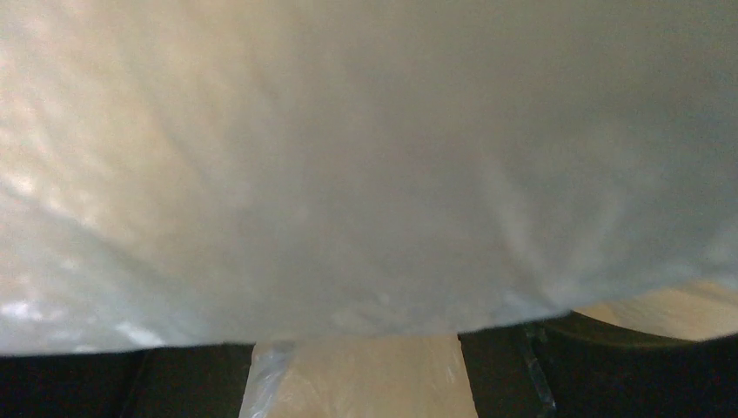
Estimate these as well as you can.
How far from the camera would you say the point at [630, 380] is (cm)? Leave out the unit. 5.1
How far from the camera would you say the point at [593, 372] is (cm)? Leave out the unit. 5.7
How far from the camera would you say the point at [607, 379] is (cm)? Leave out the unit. 5.4
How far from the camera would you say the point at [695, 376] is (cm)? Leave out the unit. 4.3
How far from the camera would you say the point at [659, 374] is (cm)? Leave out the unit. 4.7
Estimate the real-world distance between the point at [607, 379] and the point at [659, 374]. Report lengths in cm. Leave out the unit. 0.8
